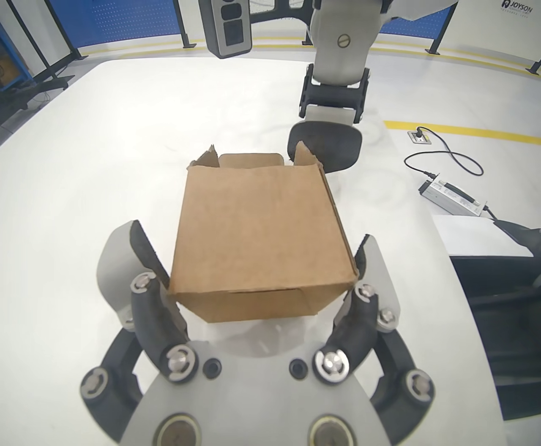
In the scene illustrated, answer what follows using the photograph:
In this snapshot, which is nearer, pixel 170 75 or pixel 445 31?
pixel 170 75

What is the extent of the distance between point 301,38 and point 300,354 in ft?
10.274

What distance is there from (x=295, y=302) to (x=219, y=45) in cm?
20.4

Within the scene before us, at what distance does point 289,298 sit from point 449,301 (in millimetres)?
160

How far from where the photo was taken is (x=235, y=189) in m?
0.113

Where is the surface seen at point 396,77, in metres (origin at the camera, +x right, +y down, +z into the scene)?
(1.266, -1.367, 1.742)

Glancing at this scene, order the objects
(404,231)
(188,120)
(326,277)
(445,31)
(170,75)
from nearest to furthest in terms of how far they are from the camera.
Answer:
(326,277), (404,231), (188,120), (170,75), (445,31)

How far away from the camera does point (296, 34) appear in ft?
7.185

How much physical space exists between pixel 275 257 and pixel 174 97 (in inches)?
14.87

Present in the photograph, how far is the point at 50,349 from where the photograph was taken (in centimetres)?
13.4

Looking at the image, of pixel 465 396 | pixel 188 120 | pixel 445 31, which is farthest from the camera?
pixel 445 31

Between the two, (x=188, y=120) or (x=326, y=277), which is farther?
(x=188, y=120)

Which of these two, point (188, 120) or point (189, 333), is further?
point (188, 120)

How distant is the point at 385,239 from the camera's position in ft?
0.632

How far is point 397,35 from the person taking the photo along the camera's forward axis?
2130mm

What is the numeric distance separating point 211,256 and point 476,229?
0.701m

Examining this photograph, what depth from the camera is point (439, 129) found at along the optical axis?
4.226ft

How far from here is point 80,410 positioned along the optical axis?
116 millimetres

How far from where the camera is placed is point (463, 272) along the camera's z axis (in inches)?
17.36

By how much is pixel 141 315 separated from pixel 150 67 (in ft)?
1.805

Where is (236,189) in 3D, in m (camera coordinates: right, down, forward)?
(-0.012, -0.021, 0.113)

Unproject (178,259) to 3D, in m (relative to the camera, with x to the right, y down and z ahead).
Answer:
(-0.036, 0.015, 0.090)

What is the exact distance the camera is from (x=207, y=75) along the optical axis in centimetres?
38.8
